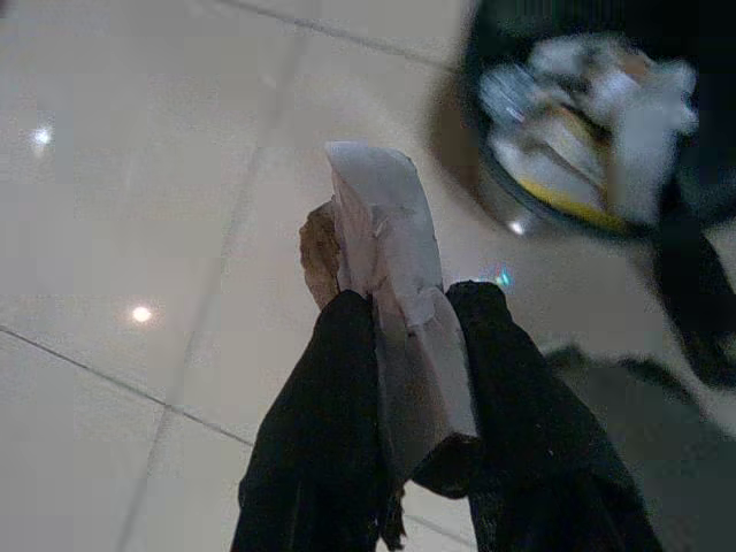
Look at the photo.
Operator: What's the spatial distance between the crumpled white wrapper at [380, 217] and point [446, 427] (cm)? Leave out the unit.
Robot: 4.6
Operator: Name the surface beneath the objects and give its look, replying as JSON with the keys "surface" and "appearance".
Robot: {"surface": "tiled floor", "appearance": "glossy, light-colored tiles with dark grout lines"}
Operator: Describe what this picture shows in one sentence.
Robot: Two dark gripper fingers hold a crumpled whitish paper-like item, with something brown beside it, above a shiny tiled floor near a dark bin full of trash.
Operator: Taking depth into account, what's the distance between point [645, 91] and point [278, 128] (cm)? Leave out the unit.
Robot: 43.0
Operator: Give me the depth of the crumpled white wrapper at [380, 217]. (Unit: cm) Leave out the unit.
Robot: 9.4
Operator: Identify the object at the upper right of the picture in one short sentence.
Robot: It is a dark, round bin holding discarded wrappers and other trash.
